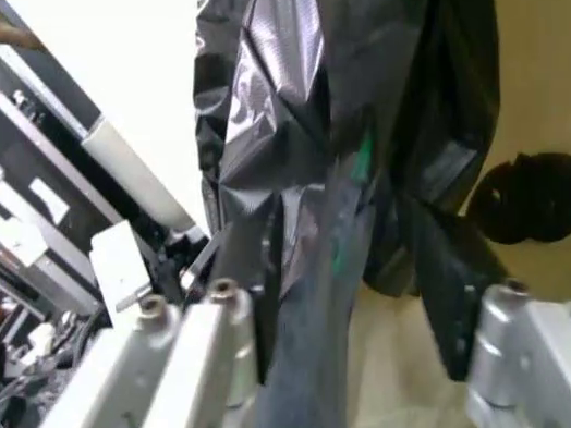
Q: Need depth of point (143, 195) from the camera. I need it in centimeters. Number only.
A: 119.3
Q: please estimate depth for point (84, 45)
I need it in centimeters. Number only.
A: 67.9
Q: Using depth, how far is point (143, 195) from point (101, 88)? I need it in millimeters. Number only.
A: 493
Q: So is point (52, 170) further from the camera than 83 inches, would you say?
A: no
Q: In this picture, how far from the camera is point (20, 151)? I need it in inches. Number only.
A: 40.1
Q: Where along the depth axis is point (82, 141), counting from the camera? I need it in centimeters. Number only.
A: 112.3
